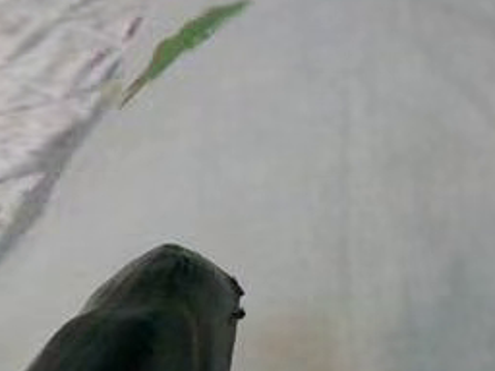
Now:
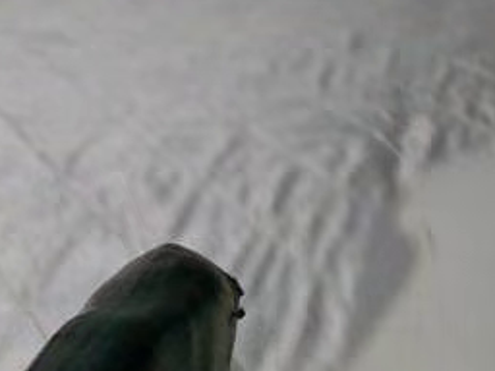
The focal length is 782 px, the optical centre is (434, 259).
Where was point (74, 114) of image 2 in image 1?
out of view
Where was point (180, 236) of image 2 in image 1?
[21, 47]
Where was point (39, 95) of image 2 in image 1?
out of view
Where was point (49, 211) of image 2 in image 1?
out of view
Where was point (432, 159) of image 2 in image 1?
out of view
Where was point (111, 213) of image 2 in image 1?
out of view
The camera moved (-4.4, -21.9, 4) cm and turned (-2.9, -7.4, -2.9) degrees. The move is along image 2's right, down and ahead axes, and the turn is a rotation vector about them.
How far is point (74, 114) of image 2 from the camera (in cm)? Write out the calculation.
Match in image 1: out of view, so can't triangulate
Depth by eye ≈ 87.4 cm
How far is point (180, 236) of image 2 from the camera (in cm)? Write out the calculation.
Match in image 1: (21, 47)
Lens distortion: small
With the camera's turn undone = (21, 47) rotated by (2.9, 7.4, 2.9) degrees = (149, 0)
Shift in y = 0 - 236 = -236 px
Pixels from centre = 0 - 259 = -259 px
Depth = (focal length * move down - pixels from centre * move ahead) / shift = (782 * (-21.9) - (-259) * 4) / (-236) = (-17125.8 - (-1036)) / (-236) = -16089.8 / (-236) = 68.2 cm
